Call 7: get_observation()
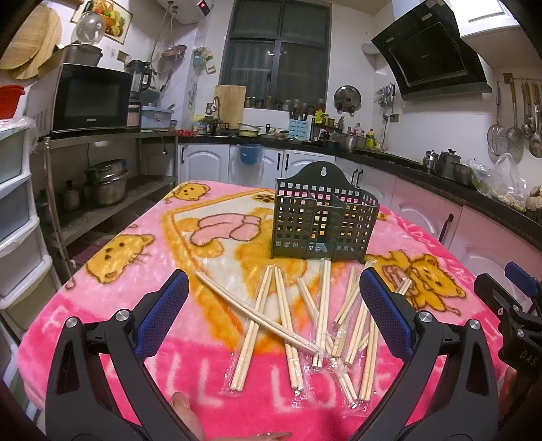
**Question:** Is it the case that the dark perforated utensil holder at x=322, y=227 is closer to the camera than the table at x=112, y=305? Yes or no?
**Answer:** No

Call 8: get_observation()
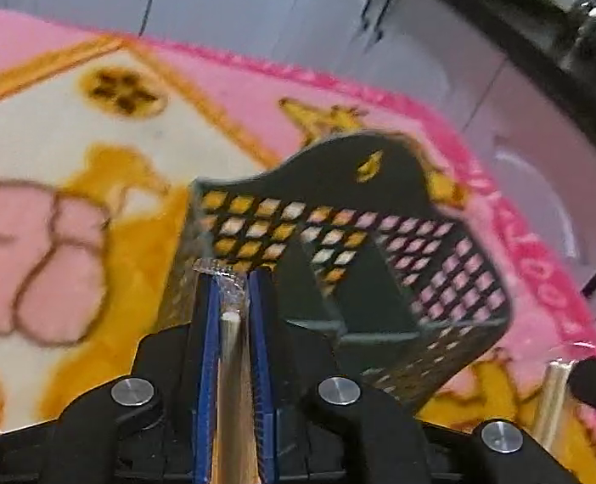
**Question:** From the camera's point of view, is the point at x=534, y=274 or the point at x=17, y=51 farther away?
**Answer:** The point at x=534, y=274

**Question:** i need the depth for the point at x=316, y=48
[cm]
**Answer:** Approx. 131.4 centimeters

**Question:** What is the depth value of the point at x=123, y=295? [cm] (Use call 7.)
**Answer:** Approx. 20.9 centimeters

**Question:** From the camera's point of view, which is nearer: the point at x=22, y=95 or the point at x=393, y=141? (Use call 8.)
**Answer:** The point at x=393, y=141

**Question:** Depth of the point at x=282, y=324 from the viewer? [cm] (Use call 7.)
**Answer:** Approx. 21.0 centimeters

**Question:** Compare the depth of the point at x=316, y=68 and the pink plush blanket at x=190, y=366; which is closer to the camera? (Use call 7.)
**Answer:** The pink plush blanket at x=190, y=366

